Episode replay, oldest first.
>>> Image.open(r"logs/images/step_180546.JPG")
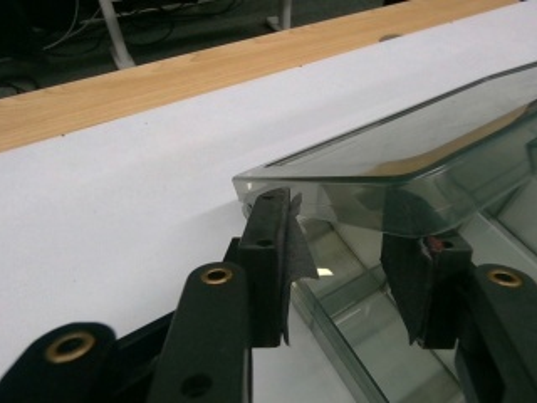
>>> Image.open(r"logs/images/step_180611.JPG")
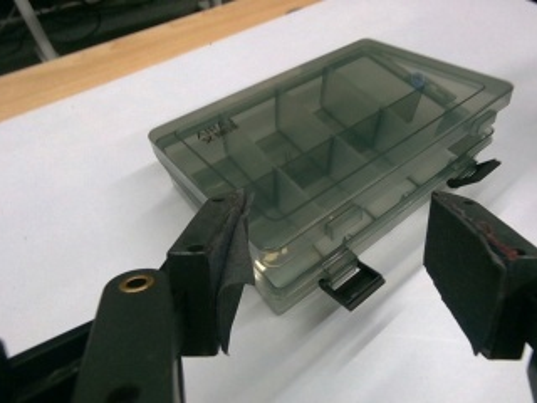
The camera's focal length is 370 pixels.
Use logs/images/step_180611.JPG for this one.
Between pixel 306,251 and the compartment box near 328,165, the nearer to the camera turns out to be pixel 306,251.
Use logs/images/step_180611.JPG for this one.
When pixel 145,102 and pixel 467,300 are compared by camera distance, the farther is pixel 145,102.
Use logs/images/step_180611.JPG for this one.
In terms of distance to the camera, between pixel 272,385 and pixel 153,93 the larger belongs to pixel 153,93.
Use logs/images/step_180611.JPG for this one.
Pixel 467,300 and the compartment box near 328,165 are 19.0 cm apart.
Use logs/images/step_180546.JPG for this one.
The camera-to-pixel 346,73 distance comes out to 32.9 cm.
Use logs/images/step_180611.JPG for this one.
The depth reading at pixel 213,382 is 19.3 cm.
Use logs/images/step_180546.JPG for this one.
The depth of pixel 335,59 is 34.2 cm.
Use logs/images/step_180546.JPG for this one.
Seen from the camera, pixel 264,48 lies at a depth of 39.4 cm.
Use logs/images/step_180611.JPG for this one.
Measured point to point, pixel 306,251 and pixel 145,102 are 21.7 cm apart.
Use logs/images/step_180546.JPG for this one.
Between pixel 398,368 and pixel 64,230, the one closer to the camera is pixel 398,368.
